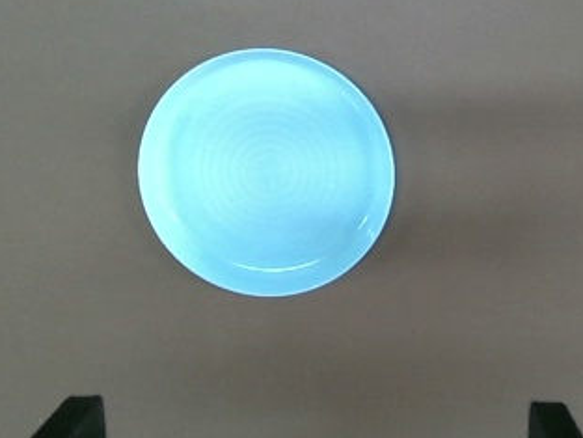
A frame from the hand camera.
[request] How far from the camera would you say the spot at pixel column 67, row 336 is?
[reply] ~59.7 cm.
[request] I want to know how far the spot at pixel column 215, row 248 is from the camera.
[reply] ~55.8 cm.
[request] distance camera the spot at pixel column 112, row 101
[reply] ~53.8 cm.
